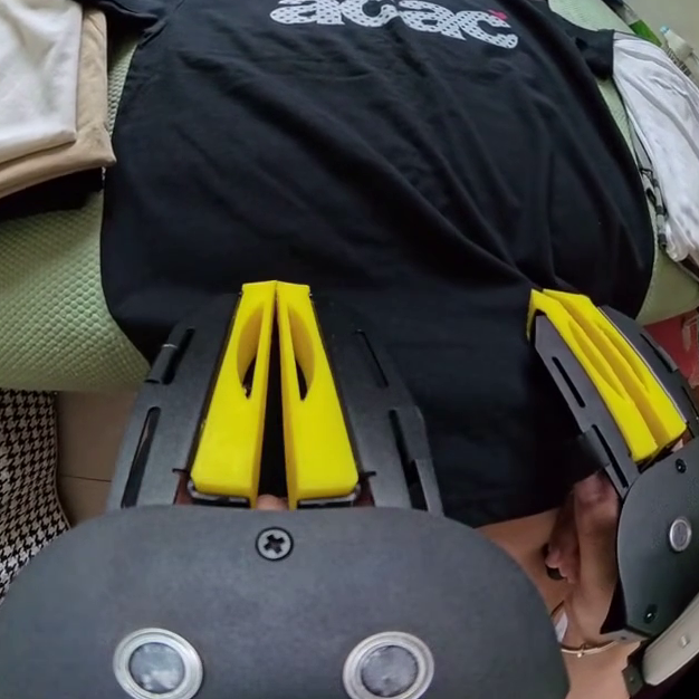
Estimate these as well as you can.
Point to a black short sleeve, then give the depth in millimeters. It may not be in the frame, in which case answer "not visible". (365, 175), 211 millimeters
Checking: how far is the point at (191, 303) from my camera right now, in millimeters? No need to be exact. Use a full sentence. Judging by eye, the point at (191, 303) is 198 millimeters from the camera.
